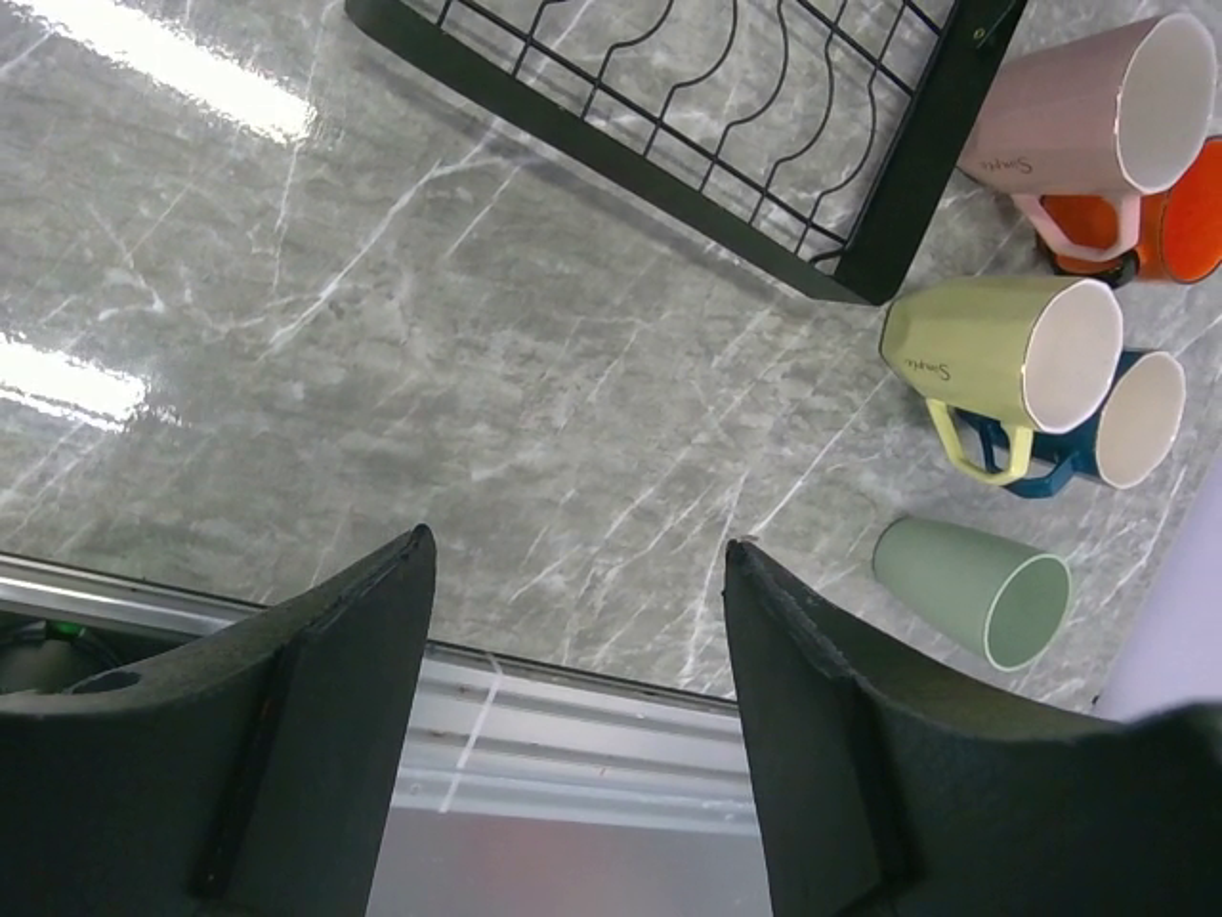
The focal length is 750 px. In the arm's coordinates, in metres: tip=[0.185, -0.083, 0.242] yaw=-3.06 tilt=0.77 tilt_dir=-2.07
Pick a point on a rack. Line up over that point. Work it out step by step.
Rack: at (799, 128)
Spot straight below the gripper: (365, 383)
Offset right in the picture ≈ 0.239 m
Offset up in the picture ≈ 0.129 m
Picture right, in the arm's axes = (cos(yaw), sin(yaw)) = (cos(-3.06), sin(-3.06)) = (-0.997, -0.082)
Picture up, in the arm's axes = (-sin(yaw), cos(yaw)) = (0.082, -0.997)
Move = offset right × picture right + offset up × picture up = 0.239 × (-0.997, -0.082) + 0.129 × (0.082, -0.997) = (-0.228, -0.148) m
New position = tip + move = (0.185, -0.083) + (-0.228, -0.148) = (-0.043, -0.231) m
Length of the move = √((-0.228)² + (-0.148)²) = 0.272 m
Lined up before the move (within 0.02 m)? 0.272 ≥ 0.02, so no
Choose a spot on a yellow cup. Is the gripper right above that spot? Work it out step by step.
Yellow cup: at (1020, 352)
Spot straight below the gripper: (365, 383)
Offset right in the picture ≈ 0.303 m
Offset up in the picture ≈ 0.014 m
Picture right, in the arm's axes = (cos(yaw), sin(yaw)) = (cos(-3.06), sin(-3.06)) = (-0.997, -0.082)
Picture up, in the arm's axes = (-sin(yaw), cos(yaw)) = (0.082, -0.997)
Move = offset right × picture right + offset up × picture up = 0.303 × (-0.997, -0.082) + 0.014 × (0.082, -0.997) = (-0.301, -0.039) m
New position = tip + move = (0.185, -0.083) + (-0.301, -0.039) = (-0.116, -0.122) m
Length of the move = √((-0.301)² + (-0.039)²) = 0.304 m
Lined up (within 0.02 m)? 0.304 ≥ 0.02, so no
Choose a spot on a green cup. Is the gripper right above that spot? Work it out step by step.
Green cup: at (995, 593)
Spot straight below the gripper: (365, 383)
Offset right in the picture ≈ 0.327 m
Offset up in the picture ≈ -0.128 m
Picture right, in the arm's axes = (cos(yaw), sin(yaw)) = (cos(-3.06), sin(-3.06)) = (-0.997, -0.082)
Picture up, in the arm's axes = (-sin(yaw), cos(yaw)) = (0.082, -0.997)
Move = offset right × picture right + offset up × picture up = 0.327 × (-0.997, -0.082) + (-0.128) × (0.082, -0.997) = (-0.337, 0.101) m
New position = tip + move = (0.185, -0.083) + (-0.337, 0.101) = (-0.152, 0.018) m
Length of the move = √((-0.337)² + 0.101²) = 0.352 m
Lined up (within 0.02 m)? 0.352 ≥ 0.02, so no
